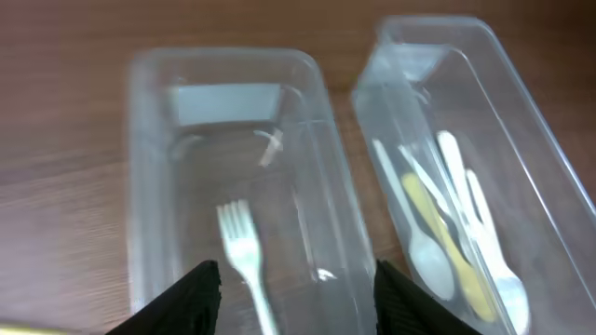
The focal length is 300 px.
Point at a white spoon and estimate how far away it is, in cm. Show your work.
Position in the image: (426, 254)
Edge pixels: (376, 153), (449, 299)
Span in the image = √((449 − 376)² + (299 − 153)²) = 163 px
Actual span ≈ 15.9 cm
Distance from the camera = focal length × actual span ÷ span in the image = 300 × 15.9 ÷ 163 = 29.3 cm
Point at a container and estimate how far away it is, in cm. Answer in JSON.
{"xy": [235, 139], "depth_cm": 29.9}
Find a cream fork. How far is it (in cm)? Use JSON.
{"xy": [237, 226], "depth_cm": 26.9}
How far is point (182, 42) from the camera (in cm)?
32.8
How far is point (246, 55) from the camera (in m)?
0.22
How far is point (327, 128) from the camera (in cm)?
22.5
